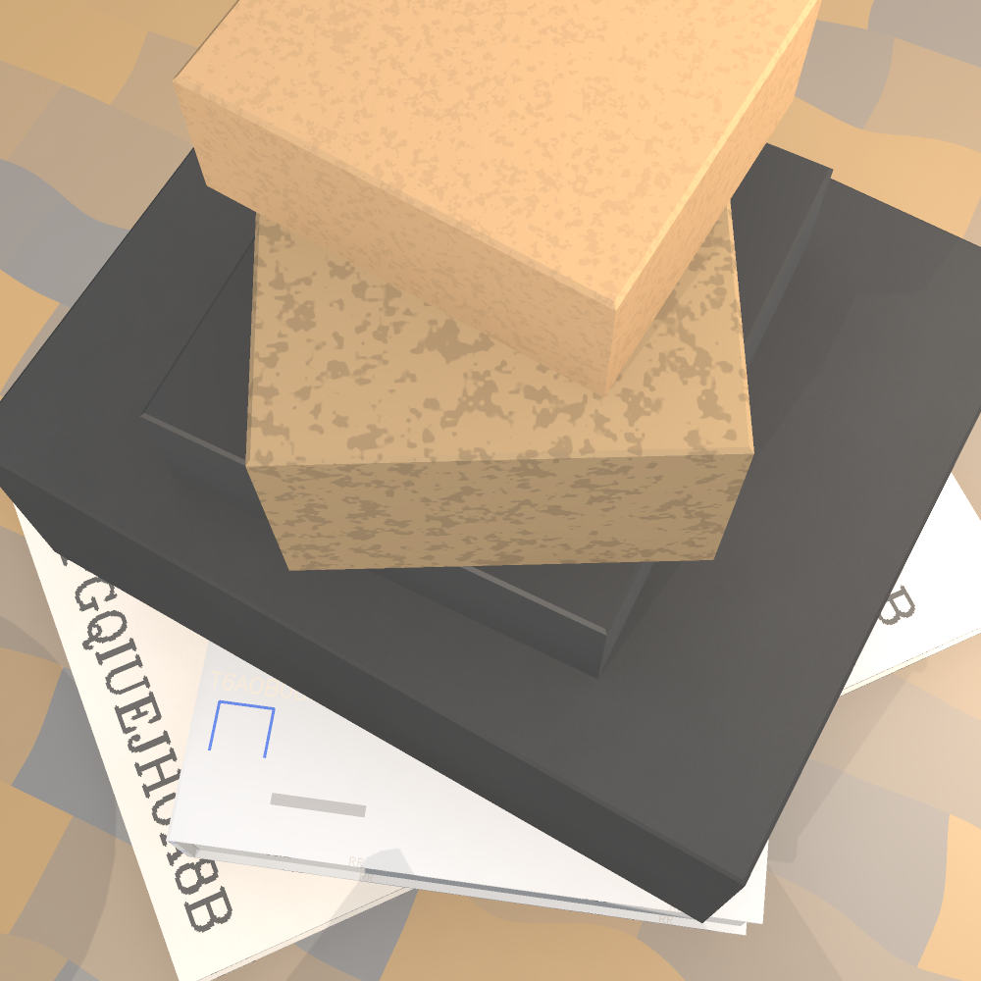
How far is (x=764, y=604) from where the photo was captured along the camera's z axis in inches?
12.21

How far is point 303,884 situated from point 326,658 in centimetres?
9.7

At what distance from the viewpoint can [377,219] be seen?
225 mm

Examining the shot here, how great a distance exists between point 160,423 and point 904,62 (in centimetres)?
31.0

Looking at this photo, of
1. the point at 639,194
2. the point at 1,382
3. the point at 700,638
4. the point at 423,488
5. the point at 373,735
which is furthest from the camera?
the point at 1,382

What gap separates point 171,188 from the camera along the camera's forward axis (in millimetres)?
349

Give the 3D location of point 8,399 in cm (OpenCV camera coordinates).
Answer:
(-10.6, -2.0, 32.9)

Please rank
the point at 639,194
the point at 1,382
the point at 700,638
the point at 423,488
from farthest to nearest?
the point at 1,382
the point at 700,638
the point at 423,488
the point at 639,194

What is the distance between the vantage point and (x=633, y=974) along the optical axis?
388 mm

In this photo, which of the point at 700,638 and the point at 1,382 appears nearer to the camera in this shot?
the point at 700,638

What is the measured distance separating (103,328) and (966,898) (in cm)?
26.1

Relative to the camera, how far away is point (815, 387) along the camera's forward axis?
1.077ft

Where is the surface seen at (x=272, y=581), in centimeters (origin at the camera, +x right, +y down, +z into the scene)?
(-4.5, 1.9, 31.3)

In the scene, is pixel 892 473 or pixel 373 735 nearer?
pixel 892 473

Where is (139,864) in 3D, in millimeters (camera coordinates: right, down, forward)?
(-91, 97, 389)

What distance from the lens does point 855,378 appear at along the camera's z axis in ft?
1.08

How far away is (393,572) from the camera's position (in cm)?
30.5

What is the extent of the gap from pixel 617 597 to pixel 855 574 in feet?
0.21

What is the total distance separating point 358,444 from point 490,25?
0.07m

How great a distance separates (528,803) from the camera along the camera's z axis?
339 millimetres

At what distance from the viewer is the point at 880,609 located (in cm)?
31.0

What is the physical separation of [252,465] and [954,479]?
0.26 meters

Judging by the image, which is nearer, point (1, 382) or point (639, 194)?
point (639, 194)
